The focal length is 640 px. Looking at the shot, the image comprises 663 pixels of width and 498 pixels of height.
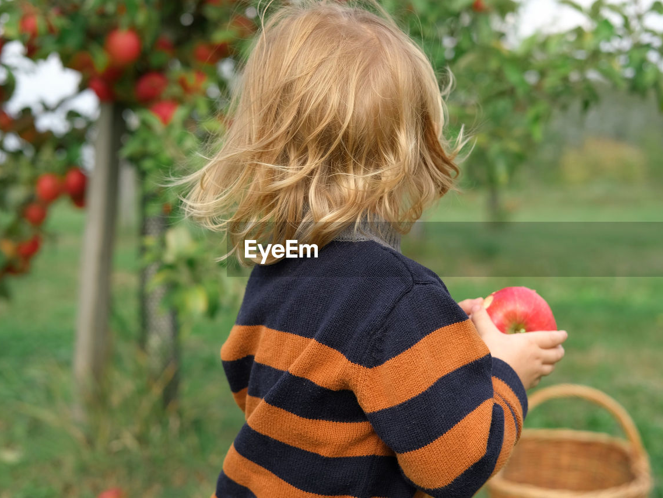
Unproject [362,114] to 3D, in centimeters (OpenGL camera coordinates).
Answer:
(5, 20, -93)

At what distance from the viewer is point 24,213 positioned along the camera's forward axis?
228 centimetres

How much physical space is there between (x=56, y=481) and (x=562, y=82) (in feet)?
7.07

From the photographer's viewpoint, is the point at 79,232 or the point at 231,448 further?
the point at 79,232

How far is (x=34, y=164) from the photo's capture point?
7.46 feet

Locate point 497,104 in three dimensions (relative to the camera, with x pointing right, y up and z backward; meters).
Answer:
(0.48, 0.42, -1.84)

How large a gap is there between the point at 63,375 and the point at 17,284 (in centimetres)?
372

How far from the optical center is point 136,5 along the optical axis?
5.80 feet

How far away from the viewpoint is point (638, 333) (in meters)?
4.30

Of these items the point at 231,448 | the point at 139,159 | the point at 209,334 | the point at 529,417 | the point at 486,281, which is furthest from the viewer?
the point at 486,281

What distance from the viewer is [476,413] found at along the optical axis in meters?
0.84

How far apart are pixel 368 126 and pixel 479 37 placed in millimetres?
945

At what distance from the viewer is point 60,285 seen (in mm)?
6230

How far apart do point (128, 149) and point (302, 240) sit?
113 cm

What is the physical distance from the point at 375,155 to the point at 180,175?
3.15ft

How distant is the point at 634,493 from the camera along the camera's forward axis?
1.81m

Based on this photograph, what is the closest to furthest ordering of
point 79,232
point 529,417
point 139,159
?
point 139,159 → point 529,417 → point 79,232

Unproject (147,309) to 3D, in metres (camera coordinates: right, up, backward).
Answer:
(-0.72, -0.24, -2.51)

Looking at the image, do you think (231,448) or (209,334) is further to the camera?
(209,334)

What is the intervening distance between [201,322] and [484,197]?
11201 mm

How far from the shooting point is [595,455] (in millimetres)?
2243

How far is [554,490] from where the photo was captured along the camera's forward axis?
2.33 m
